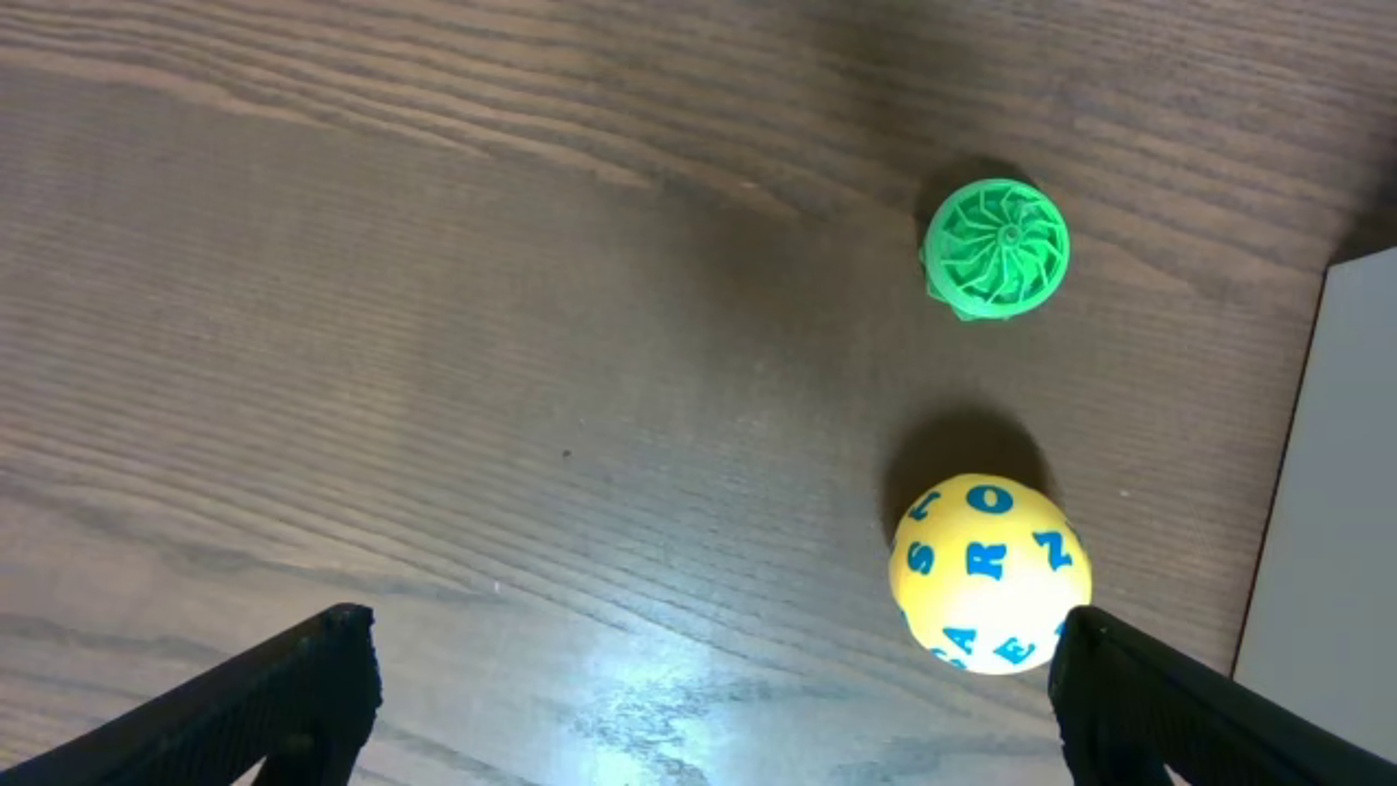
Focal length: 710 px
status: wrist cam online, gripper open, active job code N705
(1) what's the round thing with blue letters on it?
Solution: It's a yellow ball printed with blue letters.
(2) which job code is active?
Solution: The active job code is N705.
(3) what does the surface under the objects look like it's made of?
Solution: It looks like brown wood, with visible grain.
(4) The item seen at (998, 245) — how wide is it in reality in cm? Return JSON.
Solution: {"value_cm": 5.3}
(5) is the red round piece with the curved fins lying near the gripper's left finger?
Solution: The round piece with curved fins is green, not red, and it's over on the upper right, away from the left finger.
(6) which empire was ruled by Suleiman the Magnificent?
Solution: The Ottoman Empire
